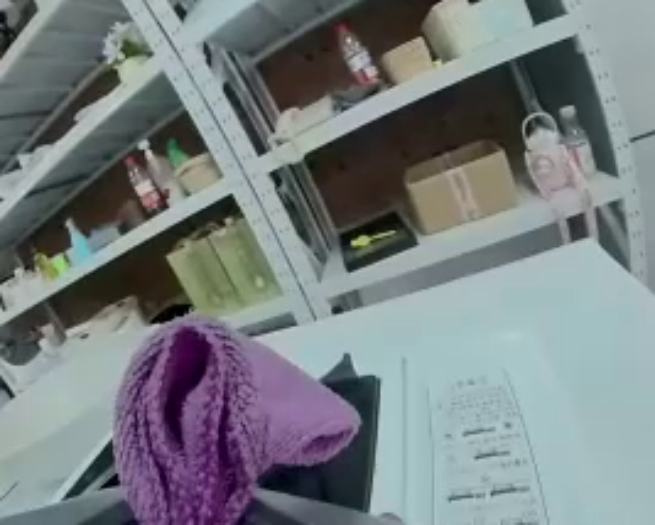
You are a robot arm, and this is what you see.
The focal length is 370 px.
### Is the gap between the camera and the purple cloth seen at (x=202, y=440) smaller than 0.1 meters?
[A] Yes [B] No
[A] Yes

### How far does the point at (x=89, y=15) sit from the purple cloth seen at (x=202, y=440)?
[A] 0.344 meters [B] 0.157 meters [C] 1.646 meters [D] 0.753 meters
[C] 1.646 meters

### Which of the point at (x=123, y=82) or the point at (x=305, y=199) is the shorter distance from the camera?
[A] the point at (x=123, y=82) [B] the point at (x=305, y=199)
[A] the point at (x=123, y=82)

